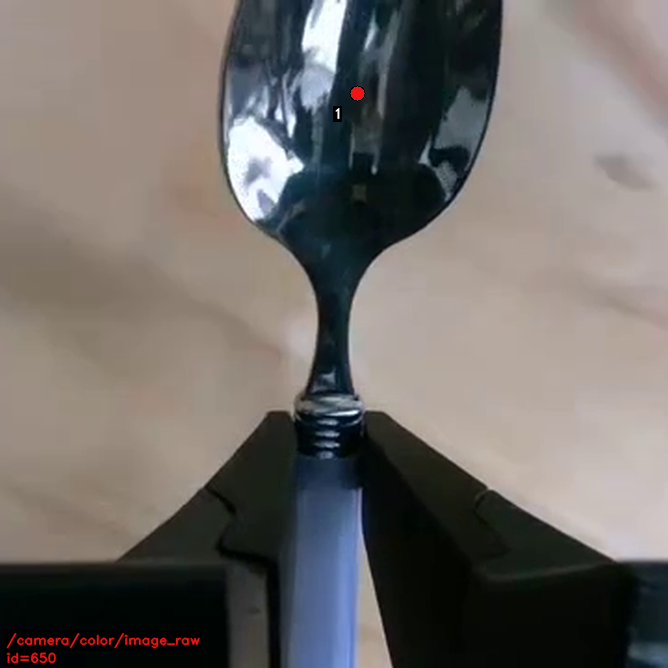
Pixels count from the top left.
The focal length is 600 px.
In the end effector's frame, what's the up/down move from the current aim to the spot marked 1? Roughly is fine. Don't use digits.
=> Up six centimetres
